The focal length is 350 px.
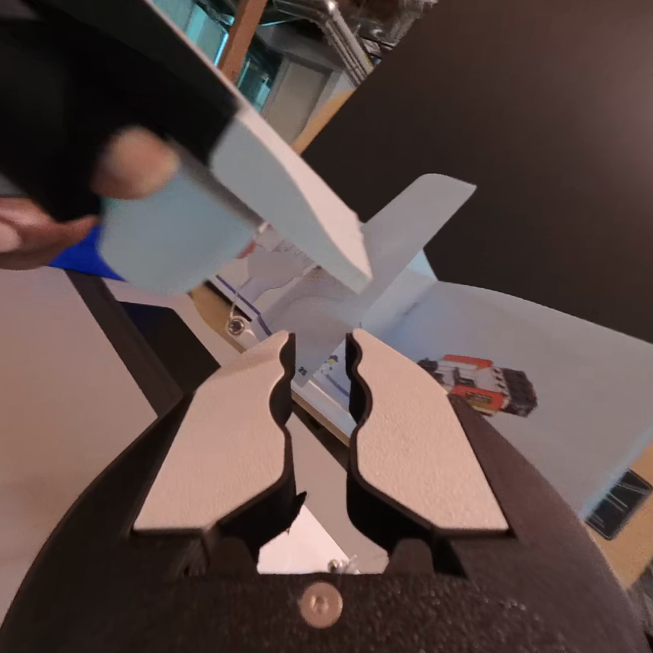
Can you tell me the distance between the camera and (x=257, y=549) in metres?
0.069

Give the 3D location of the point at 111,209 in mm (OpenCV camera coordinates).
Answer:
(-53, -28, 89)

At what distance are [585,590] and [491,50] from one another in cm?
35.8

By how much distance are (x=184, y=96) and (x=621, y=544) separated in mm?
273

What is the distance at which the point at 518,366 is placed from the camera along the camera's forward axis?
0.615 ft

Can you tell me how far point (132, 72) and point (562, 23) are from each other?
0.360 meters

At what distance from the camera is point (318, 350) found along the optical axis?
0.499 ft

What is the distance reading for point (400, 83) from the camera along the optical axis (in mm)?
293

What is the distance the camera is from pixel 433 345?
211 millimetres

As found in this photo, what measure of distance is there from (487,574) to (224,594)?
0.135 ft

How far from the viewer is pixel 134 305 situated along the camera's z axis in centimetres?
52.5

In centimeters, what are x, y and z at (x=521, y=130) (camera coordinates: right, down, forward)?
(13.9, -13.6, 26.9)

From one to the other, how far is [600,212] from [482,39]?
0.561 feet

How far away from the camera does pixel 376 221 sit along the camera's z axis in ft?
0.486

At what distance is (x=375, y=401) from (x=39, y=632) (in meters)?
0.074

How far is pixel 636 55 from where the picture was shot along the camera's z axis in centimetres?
27.3

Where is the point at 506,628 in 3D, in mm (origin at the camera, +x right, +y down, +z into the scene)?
(24, 41, 44)

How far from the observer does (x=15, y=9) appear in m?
0.070
